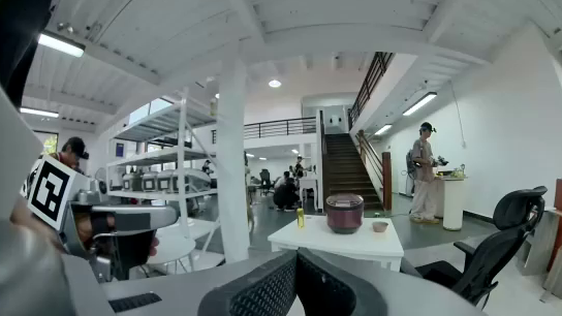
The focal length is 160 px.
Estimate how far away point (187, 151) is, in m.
1.312
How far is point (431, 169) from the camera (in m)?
2.206
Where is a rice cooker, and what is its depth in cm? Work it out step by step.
Location: (344, 213)
Opposite edges: (326, 213), (363, 213)
Size in the image = 363 − 326 = 37 px
Actual size ≈ 22.8 cm
Depth = focal length × actual size / size in the image = 160 × 22.8 / 37 = 98.6 cm
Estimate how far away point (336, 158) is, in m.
5.287
